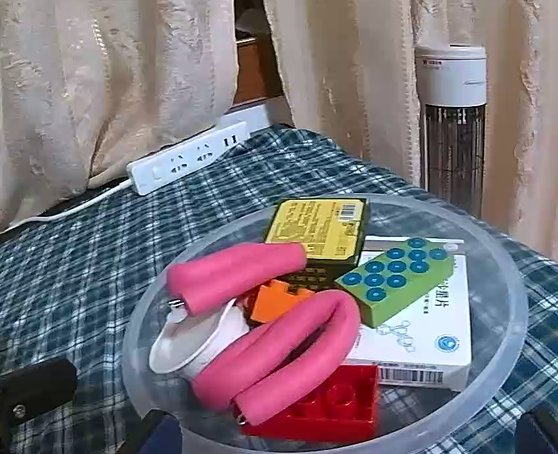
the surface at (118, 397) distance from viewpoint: 22.2 centimetres
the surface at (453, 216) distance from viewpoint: 25.5 centimetres
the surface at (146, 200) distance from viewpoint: 51.6 centimetres
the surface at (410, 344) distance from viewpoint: 17.3 centimetres
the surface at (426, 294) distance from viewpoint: 19.9 centimetres
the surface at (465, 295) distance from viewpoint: 19.2 centimetres
